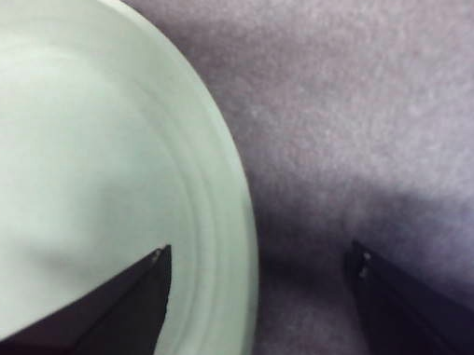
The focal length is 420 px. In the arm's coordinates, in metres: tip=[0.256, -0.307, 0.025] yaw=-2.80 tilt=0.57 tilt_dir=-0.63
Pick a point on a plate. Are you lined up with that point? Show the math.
Plate: pixel (67, 154)
Where the gripper would land: (273, 254)
Error right in the image ≈ -0.082 m
Error up in the image ≈ 0.039 m
Image right, in the arm's axes = (cos(yaw), sin(yaw)) = (cos(-2.80), sin(-2.80)) = (-0.942, -0.335)
Image up, in the arm's axes = (-sin(yaw), cos(yaw)) = (0.335, -0.942)
Move = error right × image right + error up × image up = -0.082 × (-0.942, -0.335) + 0.039 × (0.335, -0.942) = (0.090, -0.009) m
New position = tip + move = (0.256, -0.307) + (0.090, -0.009) = (0.346, -0.316) m
Length of the move = √(0.090² + (-0.009)²) = 0.090 m
Lined up (within 0.02 m)? 0.090 ≥ 0.02, so no
